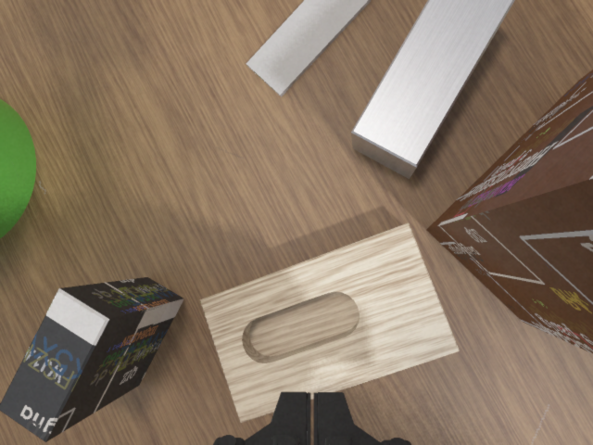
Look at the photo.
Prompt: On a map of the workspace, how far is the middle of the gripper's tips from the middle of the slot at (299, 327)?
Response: 2.0 cm

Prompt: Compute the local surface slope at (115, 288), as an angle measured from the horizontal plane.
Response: 90°

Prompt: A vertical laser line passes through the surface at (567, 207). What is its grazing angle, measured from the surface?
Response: 0°

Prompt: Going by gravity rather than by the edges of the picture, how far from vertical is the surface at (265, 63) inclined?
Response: 90°

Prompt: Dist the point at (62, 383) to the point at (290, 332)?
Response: 9.0 cm

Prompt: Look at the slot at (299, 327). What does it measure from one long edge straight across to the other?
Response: 1.9 cm

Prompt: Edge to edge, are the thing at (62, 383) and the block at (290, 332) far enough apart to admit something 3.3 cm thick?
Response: No

